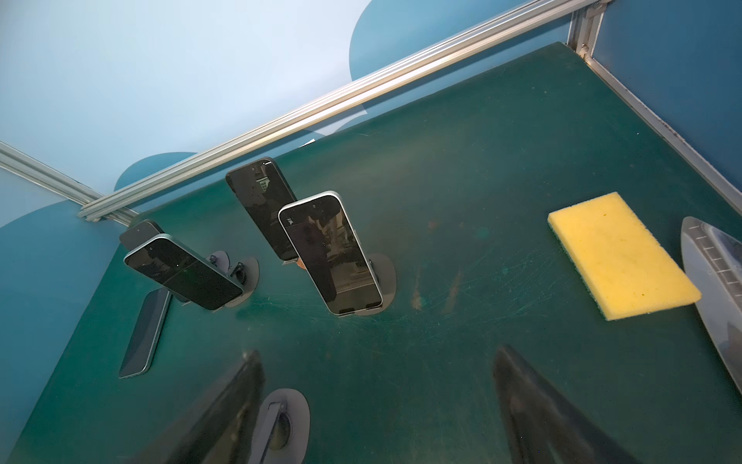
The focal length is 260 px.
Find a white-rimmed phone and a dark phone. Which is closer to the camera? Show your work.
White-rimmed phone: pixel (315, 223), depth ≈ 27.0 cm
Dark phone: pixel (261, 189), depth ≈ 33.5 cm
Compare the depths: 27.0 < 33.5
Answer: white-rimmed phone
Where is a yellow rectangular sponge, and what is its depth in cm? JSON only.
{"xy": [635, 279], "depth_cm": 24.8}
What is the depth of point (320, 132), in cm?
59.8
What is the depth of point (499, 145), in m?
0.410
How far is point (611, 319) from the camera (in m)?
0.257
